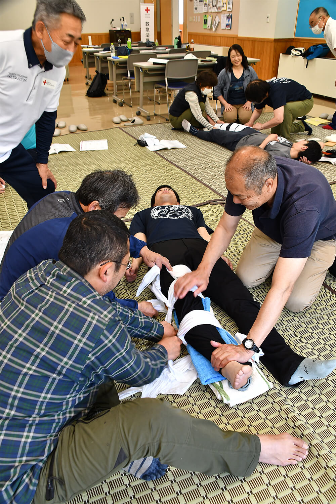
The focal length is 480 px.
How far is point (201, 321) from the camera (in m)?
2.090
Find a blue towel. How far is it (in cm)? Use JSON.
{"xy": [202, 361], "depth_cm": 204.3}
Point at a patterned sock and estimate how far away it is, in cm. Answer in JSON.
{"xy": [147, 468], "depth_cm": 167.0}
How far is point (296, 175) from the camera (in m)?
2.080
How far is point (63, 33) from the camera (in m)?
2.163
